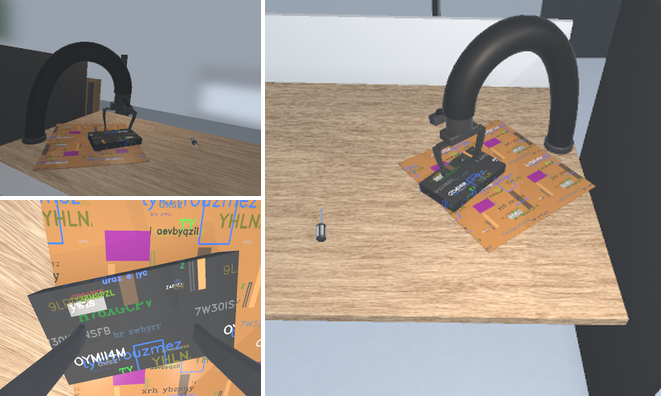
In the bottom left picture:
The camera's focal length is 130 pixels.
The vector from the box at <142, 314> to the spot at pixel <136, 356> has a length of 5.8 centimetres.
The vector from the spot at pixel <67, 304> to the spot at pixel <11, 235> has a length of 10.1 centimetres.
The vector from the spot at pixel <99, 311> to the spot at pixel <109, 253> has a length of 6.9 centimetres.
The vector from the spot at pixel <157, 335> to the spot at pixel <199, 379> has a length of 14.3 centimetres.
